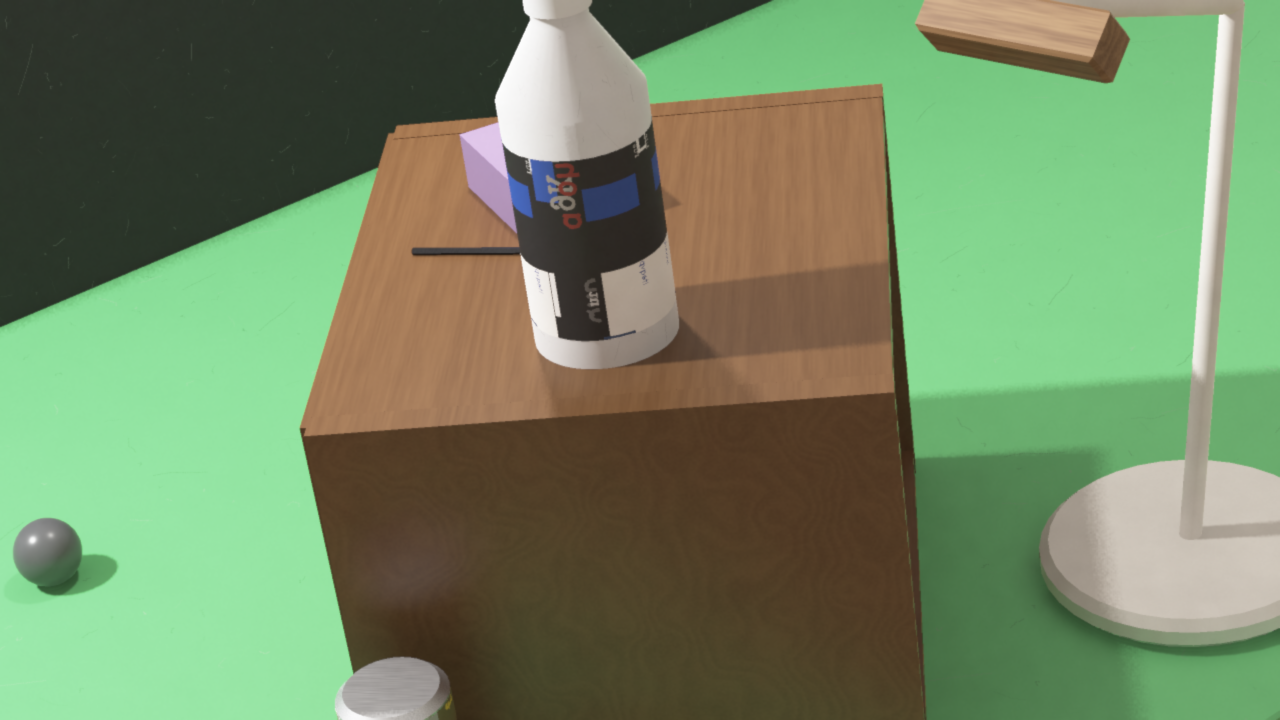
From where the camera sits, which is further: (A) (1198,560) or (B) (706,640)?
(A) (1198,560)

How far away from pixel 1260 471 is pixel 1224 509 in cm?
4.2

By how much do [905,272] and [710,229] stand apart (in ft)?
1.479

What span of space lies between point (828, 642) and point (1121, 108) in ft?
2.571

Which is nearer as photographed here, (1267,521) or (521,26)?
(1267,521)

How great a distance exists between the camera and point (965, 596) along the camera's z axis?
4.927ft

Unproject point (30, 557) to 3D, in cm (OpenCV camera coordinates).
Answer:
(-34.8, 11.3, 159.7)

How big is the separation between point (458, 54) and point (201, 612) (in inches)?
24.00

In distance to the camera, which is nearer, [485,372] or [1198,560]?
[485,372]

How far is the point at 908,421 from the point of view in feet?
5.223

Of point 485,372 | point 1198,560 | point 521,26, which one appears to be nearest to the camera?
point 485,372

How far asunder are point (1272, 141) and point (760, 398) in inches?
30.85

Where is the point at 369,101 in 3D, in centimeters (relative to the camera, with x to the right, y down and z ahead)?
(-19.6, -18.7, 201.9)

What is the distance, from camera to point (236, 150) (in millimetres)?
1966

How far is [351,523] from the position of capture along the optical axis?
1.284 metres

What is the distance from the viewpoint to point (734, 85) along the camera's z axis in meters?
2.089

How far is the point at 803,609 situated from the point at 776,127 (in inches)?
11.72

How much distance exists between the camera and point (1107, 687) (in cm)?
142.0

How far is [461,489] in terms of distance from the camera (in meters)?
1.271

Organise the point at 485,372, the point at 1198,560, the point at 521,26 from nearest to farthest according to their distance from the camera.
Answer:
the point at 485,372 → the point at 1198,560 → the point at 521,26

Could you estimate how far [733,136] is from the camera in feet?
4.823

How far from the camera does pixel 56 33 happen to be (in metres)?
1.850

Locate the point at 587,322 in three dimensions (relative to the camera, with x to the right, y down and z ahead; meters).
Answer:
(-0.024, -0.017, 1.268)
